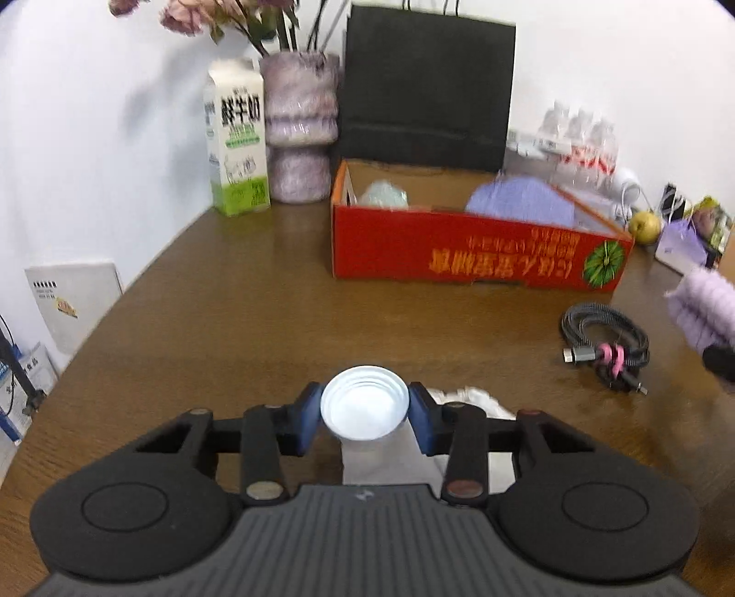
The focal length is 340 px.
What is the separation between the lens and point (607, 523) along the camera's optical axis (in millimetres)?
40

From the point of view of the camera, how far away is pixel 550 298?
305 millimetres

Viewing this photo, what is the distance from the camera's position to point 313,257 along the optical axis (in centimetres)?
35.2

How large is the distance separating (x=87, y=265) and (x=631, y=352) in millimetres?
1023

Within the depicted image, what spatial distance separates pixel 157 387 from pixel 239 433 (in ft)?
0.461

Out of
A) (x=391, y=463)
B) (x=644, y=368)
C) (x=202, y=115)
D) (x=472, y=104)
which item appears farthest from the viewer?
(x=202, y=115)

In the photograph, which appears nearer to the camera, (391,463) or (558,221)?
(391,463)

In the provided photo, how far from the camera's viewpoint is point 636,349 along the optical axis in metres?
0.210

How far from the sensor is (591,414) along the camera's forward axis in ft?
0.603

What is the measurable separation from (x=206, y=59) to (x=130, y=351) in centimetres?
55.2

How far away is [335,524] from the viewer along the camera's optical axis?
0.050 meters

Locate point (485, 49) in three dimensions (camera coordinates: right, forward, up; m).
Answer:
(0.175, 0.378, 0.377)

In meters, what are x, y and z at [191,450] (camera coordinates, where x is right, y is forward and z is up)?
(-0.043, 0.071, -0.036)

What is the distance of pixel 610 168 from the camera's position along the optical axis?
52.9 centimetres

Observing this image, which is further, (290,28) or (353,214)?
(290,28)

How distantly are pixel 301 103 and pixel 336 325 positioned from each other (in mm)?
347

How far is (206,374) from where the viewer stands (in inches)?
8.15

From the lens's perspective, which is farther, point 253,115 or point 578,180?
point 578,180

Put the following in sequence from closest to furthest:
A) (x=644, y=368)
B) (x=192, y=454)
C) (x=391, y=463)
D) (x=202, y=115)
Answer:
(x=192, y=454) → (x=391, y=463) → (x=644, y=368) → (x=202, y=115)

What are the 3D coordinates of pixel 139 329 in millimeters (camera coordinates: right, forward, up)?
(-187, 239, -19)

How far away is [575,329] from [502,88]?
381mm

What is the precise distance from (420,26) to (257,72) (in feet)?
0.805

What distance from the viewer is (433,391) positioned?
205 millimetres
